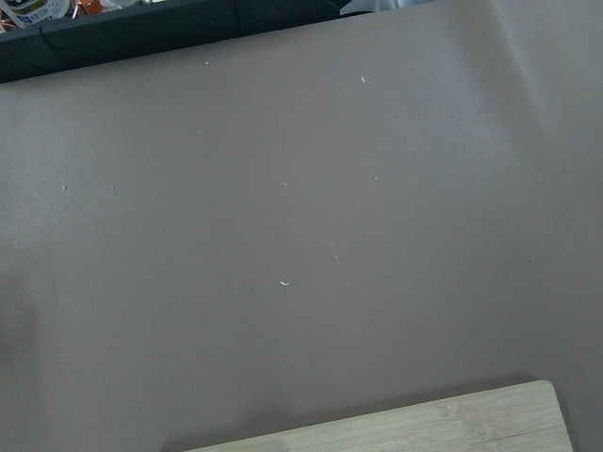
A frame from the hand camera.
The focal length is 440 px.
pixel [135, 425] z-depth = 37 centimetres
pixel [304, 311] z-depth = 39 centimetres
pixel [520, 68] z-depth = 44 centimetres
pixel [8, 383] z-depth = 38 centimetres
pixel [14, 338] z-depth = 39 centimetres
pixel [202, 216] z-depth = 41 centimetres
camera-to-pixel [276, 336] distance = 38 centimetres
